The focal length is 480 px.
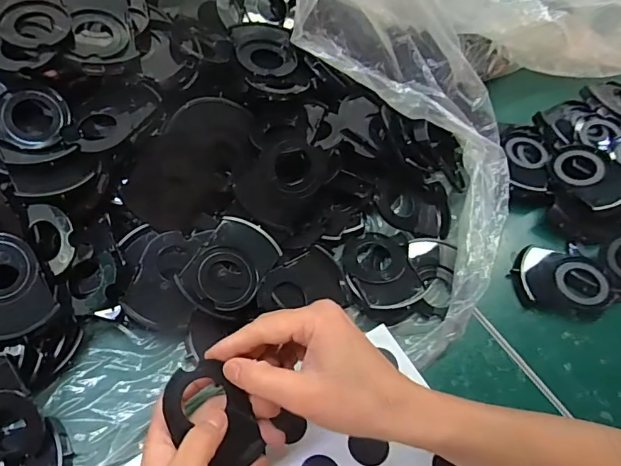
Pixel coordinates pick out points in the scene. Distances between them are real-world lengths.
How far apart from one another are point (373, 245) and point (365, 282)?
0.044 metres

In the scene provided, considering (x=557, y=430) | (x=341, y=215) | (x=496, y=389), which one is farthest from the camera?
(x=341, y=215)

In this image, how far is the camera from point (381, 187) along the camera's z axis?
1.500ft

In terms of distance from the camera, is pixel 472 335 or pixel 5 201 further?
pixel 472 335

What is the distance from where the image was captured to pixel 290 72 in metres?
0.440

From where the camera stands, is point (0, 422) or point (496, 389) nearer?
point (0, 422)

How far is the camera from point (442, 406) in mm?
283

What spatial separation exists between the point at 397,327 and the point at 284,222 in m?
0.130

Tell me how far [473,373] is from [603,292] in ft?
0.457

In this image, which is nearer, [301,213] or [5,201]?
[5,201]

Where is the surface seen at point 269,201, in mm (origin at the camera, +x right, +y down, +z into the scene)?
(-36, -25, 399)

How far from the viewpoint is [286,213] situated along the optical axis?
40.2 centimetres

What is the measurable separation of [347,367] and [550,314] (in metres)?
0.239

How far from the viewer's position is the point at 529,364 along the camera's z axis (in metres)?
0.399

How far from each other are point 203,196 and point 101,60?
0.427 ft

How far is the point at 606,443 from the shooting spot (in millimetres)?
310

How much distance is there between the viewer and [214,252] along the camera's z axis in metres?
0.376

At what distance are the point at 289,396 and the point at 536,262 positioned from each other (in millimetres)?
271

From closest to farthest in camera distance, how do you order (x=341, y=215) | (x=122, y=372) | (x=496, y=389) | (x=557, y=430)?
(x=557, y=430)
(x=122, y=372)
(x=496, y=389)
(x=341, y=215)

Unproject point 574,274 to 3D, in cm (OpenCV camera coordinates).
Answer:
(22.6, 3.9, 44.5)

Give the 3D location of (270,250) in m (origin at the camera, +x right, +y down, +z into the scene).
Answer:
(-0.034, 0.015, 0.390)

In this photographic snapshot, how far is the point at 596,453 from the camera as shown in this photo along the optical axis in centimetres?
30.5

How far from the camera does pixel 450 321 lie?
0.390m
